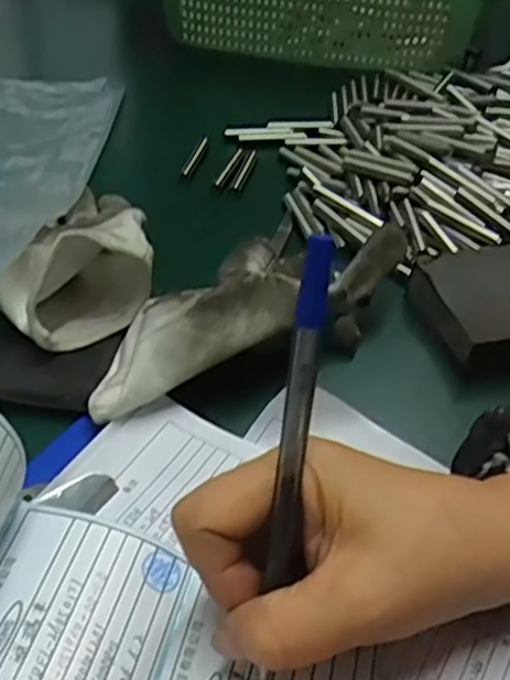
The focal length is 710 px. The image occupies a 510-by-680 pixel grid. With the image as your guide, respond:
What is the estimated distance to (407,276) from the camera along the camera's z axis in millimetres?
400

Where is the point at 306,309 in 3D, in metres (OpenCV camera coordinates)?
(0.013, -0.008, 0.183)

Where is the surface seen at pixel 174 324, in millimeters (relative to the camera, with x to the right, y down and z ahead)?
(-34, -6, 300)

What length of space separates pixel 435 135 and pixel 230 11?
0.702 feet

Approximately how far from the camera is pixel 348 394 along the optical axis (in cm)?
34.5

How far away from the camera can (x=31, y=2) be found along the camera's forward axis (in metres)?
1.146

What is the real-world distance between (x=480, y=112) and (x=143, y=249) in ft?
0.963

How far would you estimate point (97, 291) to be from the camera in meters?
0.358

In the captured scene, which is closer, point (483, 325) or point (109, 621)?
point (109, 621)

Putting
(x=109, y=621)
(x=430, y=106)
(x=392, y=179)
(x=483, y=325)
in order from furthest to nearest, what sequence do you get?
(x=430, y=106) → (x=392, y=179) → (x=483, y=325) → (x=109, y=621)

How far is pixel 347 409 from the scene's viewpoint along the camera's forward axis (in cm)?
30.0

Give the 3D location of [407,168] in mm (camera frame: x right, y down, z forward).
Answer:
(92, -104, 440)

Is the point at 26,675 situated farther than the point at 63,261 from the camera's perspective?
No

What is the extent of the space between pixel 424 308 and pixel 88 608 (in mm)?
226

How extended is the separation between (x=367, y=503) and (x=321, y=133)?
1.197 ft

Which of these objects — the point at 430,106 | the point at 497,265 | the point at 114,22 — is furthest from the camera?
the point at 114,22

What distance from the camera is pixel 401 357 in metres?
0.357

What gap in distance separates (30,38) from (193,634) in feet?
3.874

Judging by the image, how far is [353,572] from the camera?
19.3cm

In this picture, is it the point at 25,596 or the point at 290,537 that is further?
the point at 25,596

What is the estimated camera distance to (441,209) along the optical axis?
1.385 ft

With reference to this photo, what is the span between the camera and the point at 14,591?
23.0cm

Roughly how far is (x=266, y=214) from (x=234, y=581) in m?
0.286
